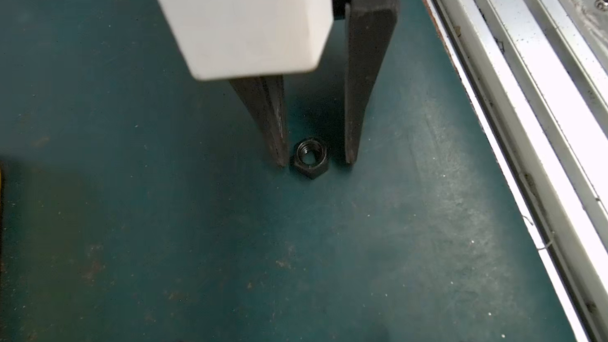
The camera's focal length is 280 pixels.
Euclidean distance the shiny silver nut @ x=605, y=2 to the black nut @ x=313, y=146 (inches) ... 8.1
